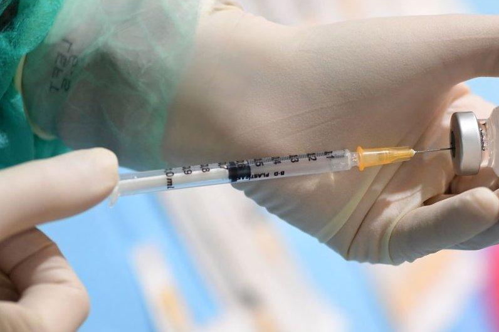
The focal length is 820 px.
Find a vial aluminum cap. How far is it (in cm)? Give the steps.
Pixel: (466, 143)
Edges: (463, 112), (468, 175)
Span in pixels = sqrt((468 - 463)**2 + (175 - 112)**2) = 63 px
Actual span ~ 1.9 cm
Depth = focal length * actual span / span in pixels = 820 * 1.9 / 63 = 24.7 cm
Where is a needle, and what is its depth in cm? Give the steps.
Pixel: (434, 150)
Edges: (415, 152), (453, 148)
Span in pixels = sqrt((453 - 415)**2 + (152 - 148)**2) = 38 px
Actual span ~ 1.2 cm
Depth = focal length * actual span / span in pixels = 820 * 1.2 / 38 = 25.9 cm
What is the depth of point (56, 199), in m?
0.211
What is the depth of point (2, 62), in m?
0.237
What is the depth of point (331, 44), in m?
0.260
